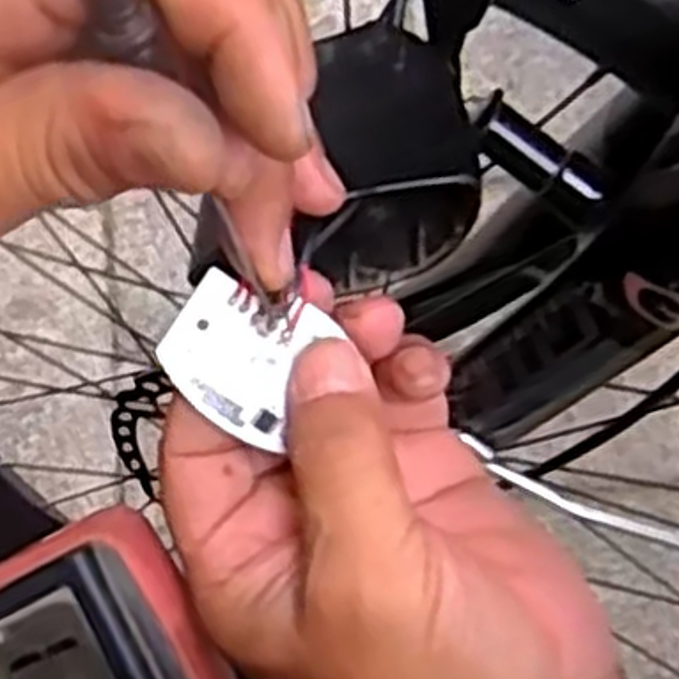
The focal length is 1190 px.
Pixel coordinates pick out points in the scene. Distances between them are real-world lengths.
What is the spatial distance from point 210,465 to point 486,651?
0.080 meters

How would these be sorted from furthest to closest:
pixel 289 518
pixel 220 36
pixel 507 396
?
pixel 507 396, pixel 289 518, pixel 220 36

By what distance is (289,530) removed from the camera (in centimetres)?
29.0

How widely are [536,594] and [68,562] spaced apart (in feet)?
0.387

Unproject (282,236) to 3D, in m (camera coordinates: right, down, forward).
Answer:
(-0.013, -0.023, 0.265)

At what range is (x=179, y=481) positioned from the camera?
29.0 cm

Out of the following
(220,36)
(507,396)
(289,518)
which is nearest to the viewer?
(220,36)

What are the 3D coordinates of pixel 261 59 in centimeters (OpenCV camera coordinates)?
(-1.4, -5.0, 21.3)

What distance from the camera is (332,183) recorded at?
276mm

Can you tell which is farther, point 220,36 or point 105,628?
point 105,628

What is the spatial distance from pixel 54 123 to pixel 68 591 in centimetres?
13.7

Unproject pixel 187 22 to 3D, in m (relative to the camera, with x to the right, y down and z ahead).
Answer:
(-0.027, -0.057, 0.213)

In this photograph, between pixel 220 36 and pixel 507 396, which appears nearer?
pixel 220 36

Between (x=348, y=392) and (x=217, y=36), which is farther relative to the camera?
(x=348, y=392)

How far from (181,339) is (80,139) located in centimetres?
7.1

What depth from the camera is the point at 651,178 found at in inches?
13.29

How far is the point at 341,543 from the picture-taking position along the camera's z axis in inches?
10.14

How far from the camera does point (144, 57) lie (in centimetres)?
21.9

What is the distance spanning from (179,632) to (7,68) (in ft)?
0.496

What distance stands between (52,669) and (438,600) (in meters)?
0.111

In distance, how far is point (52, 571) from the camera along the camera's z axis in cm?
30.3

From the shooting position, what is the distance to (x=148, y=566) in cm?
30.8

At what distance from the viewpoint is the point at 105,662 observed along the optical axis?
0.993 ft
